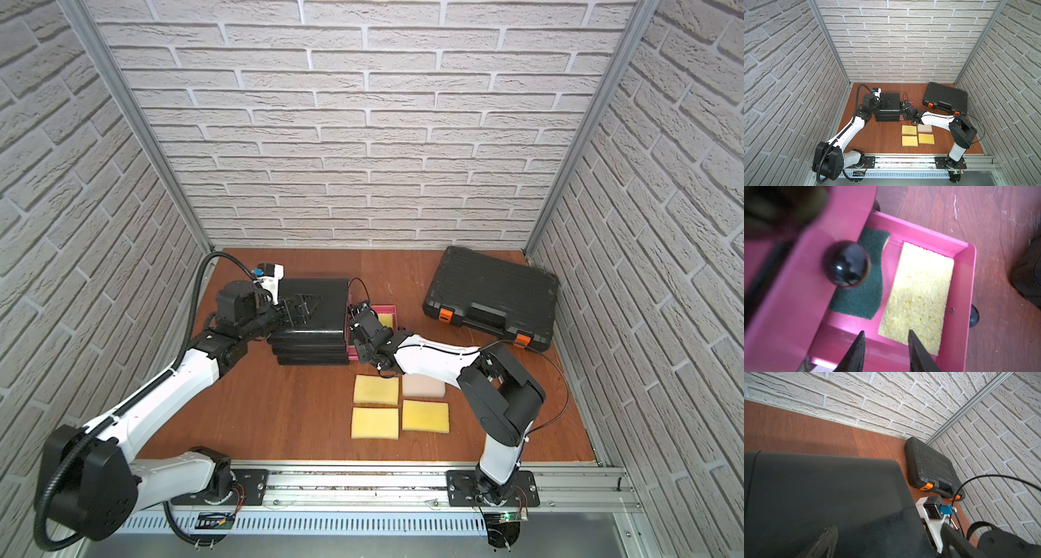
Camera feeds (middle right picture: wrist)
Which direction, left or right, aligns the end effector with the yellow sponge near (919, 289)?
Right.
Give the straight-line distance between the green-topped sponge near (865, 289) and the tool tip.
2.2 inches.
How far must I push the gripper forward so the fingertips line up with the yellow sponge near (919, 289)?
2.2 inches.
